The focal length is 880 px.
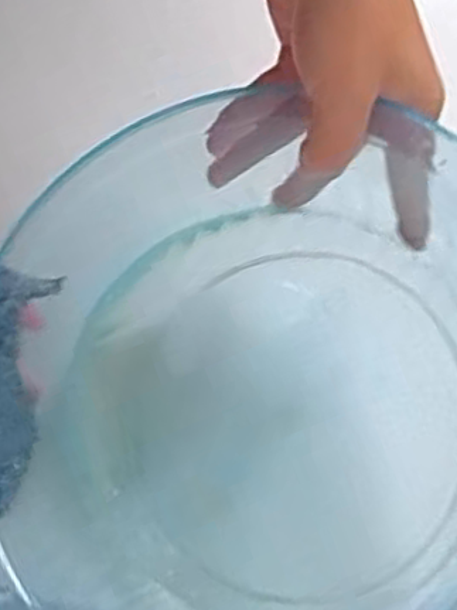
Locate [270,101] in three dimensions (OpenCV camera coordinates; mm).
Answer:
(17, -80, 342)

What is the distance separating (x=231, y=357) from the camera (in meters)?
0.405

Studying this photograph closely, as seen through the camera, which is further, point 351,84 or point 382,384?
point 382,384

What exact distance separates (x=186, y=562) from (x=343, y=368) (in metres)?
0.107

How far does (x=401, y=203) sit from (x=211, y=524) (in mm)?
161

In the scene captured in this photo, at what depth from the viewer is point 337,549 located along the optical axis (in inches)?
14.88

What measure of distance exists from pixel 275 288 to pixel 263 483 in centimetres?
8.7

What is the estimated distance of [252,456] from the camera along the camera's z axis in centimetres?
39.7

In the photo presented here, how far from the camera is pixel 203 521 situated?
0.391m

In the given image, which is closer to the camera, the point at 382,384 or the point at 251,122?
the point at 251,122

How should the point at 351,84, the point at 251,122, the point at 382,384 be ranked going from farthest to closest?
the point at 382,384 → the point at 251,122 → the point at 351,84

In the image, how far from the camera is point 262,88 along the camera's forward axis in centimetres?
34.1

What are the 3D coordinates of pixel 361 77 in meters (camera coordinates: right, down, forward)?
(0.047, -0.080, 0.306)

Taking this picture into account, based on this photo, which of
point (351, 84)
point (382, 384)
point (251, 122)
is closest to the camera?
point (351, 84)

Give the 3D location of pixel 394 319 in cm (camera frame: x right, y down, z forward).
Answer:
(7.2, 0.6, 38.5)

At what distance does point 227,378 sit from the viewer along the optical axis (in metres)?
0.404

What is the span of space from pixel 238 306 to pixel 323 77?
131mm

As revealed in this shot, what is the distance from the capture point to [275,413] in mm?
398

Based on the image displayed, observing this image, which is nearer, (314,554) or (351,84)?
(351,84)

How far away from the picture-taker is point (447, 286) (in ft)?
1.237

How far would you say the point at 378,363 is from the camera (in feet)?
1.266

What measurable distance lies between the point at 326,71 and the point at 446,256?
11.1 centimetres

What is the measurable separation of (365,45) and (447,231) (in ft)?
0.350
